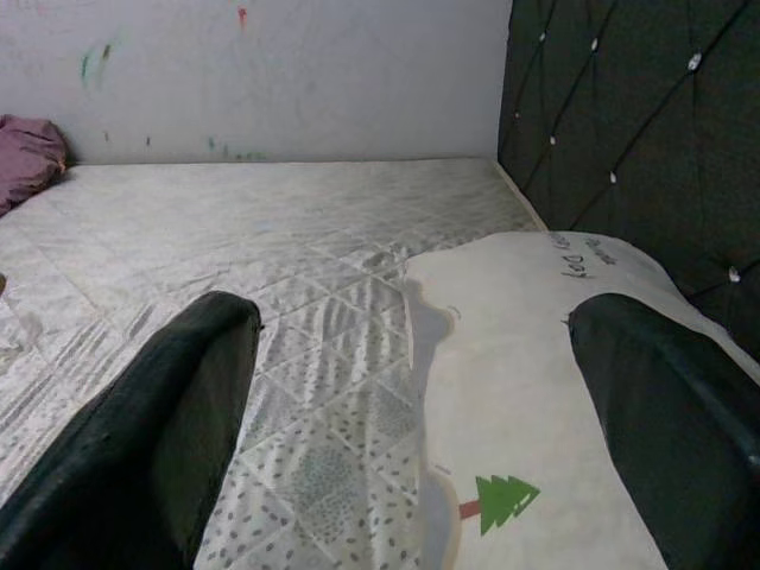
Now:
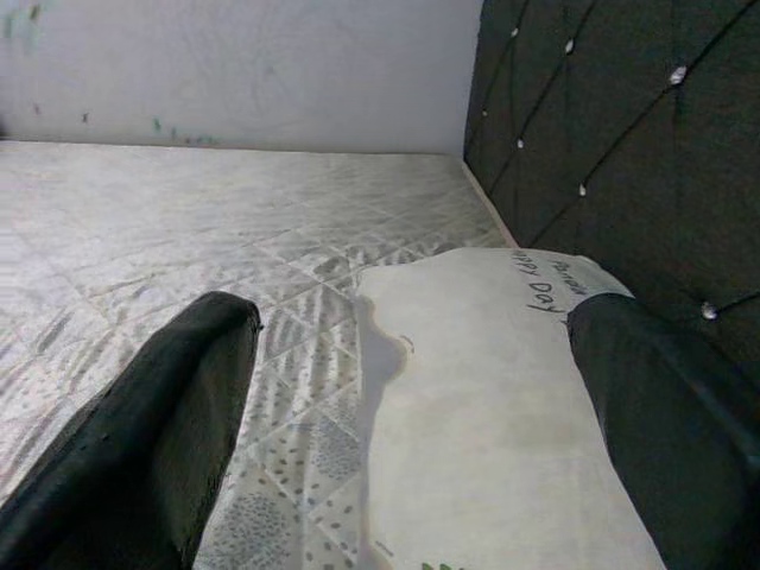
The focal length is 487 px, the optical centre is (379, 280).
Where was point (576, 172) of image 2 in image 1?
[606, 161]
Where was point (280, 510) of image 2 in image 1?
[346, 460]
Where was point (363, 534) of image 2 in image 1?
[423, 468]
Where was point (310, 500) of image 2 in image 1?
[372, 453]
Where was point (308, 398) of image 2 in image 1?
[364, 371]
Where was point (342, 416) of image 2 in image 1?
[396, 385]
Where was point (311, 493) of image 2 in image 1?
[372, 447]
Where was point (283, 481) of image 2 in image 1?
[347, 437]
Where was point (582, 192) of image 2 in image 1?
[613, 180]
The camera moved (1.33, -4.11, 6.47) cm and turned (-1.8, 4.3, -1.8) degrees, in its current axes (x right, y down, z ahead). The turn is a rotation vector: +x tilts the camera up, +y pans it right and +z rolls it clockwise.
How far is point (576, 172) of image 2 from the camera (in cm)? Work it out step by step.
In image 1: (606, 161)
Lens distortion: small
Corrected for the turn = (606, 161) rotated by (1.8, -4.3, 1.8) degrees = (568, 155)
Disparity in y = 155 − 172 = -17 px
Pixels from centre = 155 − 280 = -125 px
Depth = (focal length × move down − pixels from centre × move ahead) ÷ disparity = (487 × (-4.11) − (-125) × 6.47) ÷ (-17) = (-2001.57 − (-808.75)) ÷ (-17) = -1192.82 ÷ (-17) = 70.2 cm
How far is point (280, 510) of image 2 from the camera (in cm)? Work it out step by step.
In image 1: (346, 460)
Lens distortion: small
Corrected for the turn = (346, 460) rotated by (1.8, -4.3, 1.8) degrees = (304, 443)
Disparity in y = 443 − 510 = -67 px
Pixels from centre = 443 − 280 = 163 px
Depth = (focal length × move down − pixels from centre × move ahead) ÷ disparity = (487 × (-4.11) − 163 × 6.47) ÷ (-67) = (-2001.57 − 1054.61) ÷ (-67) = -3056.18 ÷ (-67) = 45.6 cm
